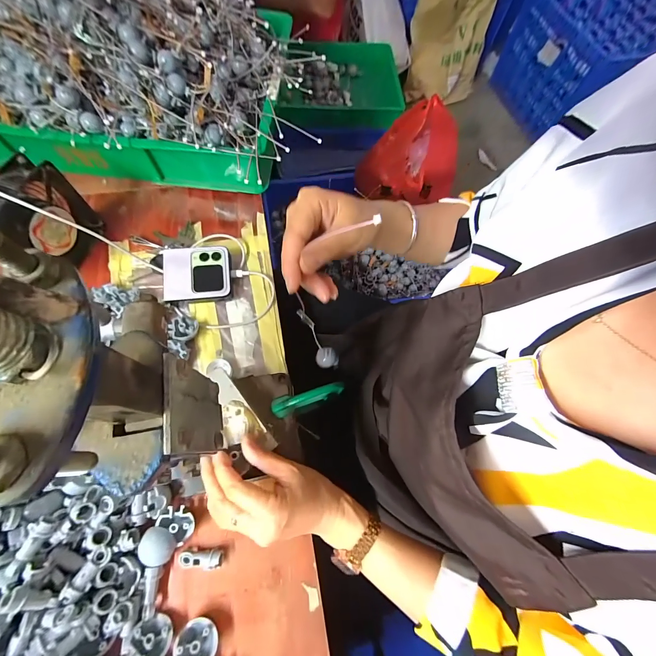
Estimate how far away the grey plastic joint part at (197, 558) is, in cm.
31.2
